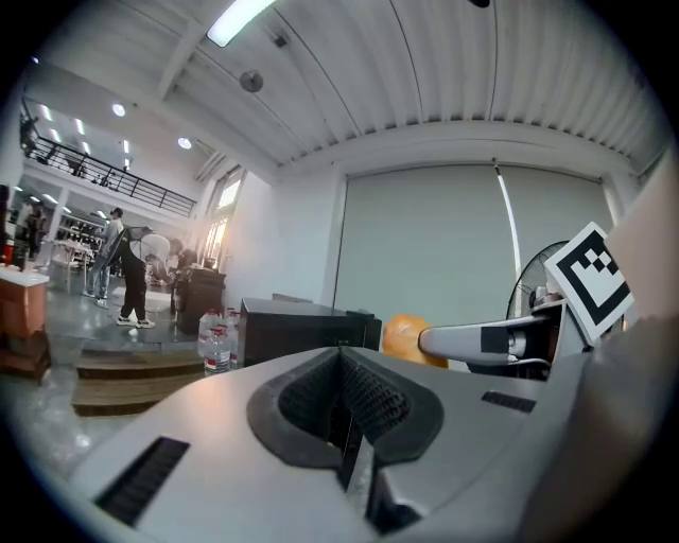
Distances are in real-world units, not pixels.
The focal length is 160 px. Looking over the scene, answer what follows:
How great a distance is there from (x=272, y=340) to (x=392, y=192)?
77.28 inches

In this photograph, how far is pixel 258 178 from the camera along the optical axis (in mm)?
2884

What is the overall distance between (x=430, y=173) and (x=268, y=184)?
8.264ft

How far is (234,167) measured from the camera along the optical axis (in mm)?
4728

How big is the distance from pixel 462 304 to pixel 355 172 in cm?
207.8

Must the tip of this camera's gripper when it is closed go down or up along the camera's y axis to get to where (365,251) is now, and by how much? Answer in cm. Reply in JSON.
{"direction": "up", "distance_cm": 27.3}

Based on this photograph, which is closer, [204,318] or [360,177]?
[204,318]

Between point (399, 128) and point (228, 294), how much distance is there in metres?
3.771

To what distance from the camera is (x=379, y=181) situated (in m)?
1.871

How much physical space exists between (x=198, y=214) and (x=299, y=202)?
612.9 cm

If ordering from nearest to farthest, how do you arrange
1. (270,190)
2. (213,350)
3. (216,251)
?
1. (213,350)
2. (270,190)
3. (216,251)

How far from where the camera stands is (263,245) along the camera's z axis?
2.360 m

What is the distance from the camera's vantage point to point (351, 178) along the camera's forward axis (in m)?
2.071

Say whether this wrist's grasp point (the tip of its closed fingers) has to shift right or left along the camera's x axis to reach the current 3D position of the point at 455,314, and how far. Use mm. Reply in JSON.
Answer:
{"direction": "right", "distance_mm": 1086}

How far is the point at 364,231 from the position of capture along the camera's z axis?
1.863 metres

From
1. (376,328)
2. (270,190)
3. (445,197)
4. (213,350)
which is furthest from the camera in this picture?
(270,190)

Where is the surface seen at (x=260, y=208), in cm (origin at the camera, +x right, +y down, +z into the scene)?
(-141.4, -112.1, 259.7)

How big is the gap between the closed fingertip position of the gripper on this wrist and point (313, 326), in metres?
0.386

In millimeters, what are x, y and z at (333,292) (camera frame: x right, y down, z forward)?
(-71, 255, 1900)

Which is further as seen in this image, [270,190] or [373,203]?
[270,190]

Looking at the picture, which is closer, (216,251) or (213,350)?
(213,350)

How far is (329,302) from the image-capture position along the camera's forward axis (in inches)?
72.04

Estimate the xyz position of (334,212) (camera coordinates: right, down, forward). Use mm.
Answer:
(-59, -706, 1871)

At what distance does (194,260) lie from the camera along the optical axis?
15.018 ft

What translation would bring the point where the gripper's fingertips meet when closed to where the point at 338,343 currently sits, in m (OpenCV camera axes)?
(-0.010, 0.211, 0.447)

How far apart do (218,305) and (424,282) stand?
9.187ft

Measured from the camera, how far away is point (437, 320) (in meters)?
1.366
